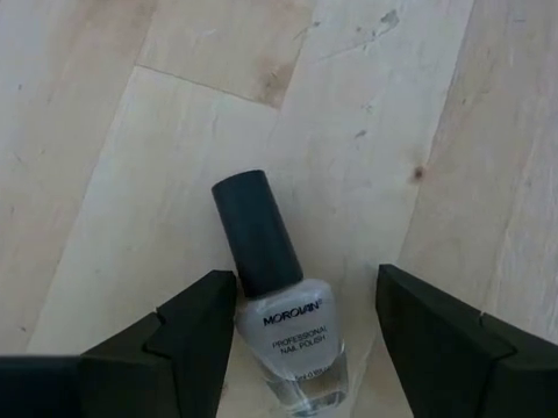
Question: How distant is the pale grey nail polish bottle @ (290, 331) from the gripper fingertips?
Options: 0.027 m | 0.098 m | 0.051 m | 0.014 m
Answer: 0.027 m

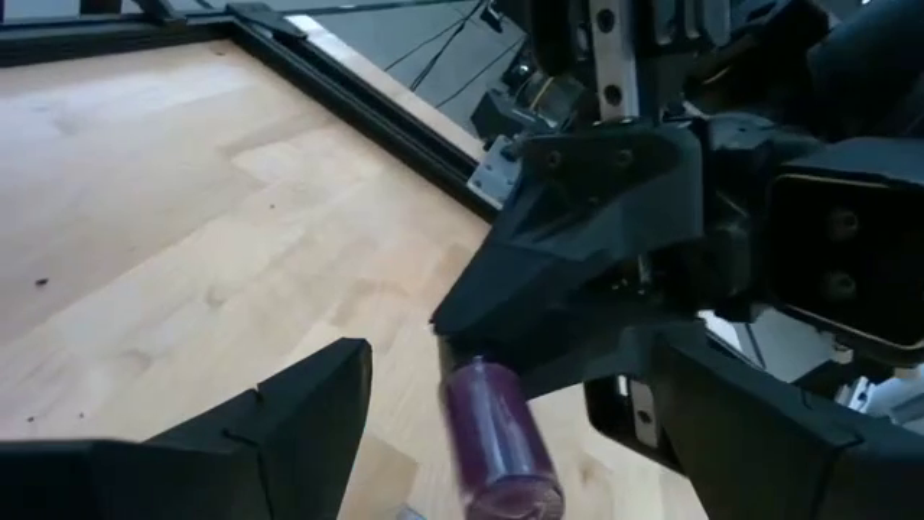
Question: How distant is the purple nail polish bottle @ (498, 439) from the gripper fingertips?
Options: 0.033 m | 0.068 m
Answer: 0.033 m

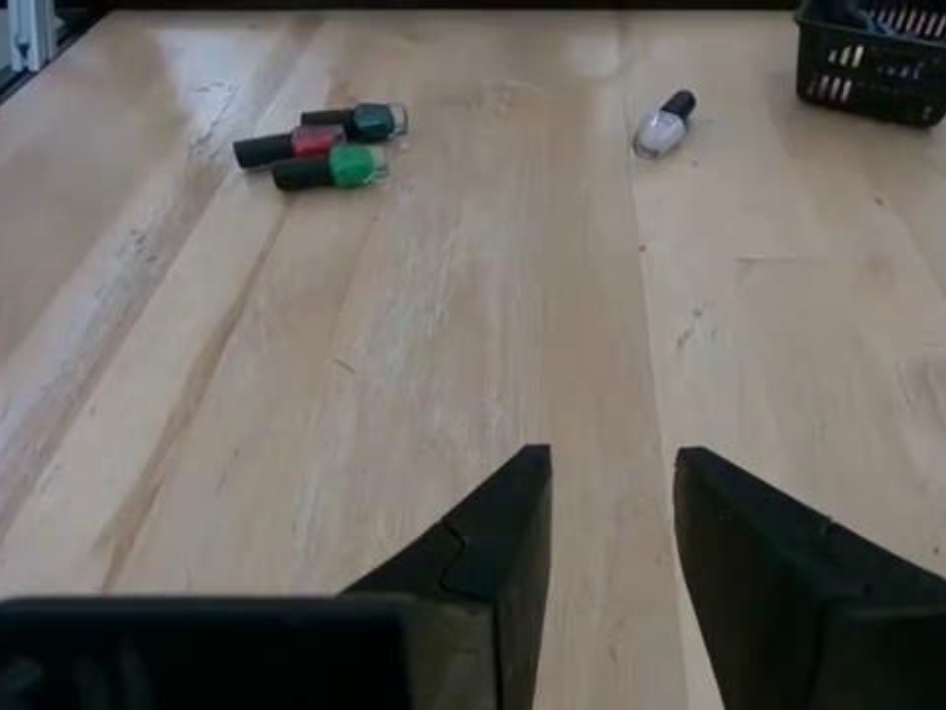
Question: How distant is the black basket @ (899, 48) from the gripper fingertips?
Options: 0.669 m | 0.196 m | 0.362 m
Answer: 0.362 m

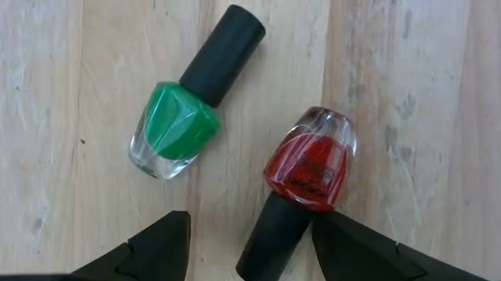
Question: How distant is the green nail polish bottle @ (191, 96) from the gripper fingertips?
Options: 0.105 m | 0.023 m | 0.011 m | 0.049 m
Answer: 0.049 m

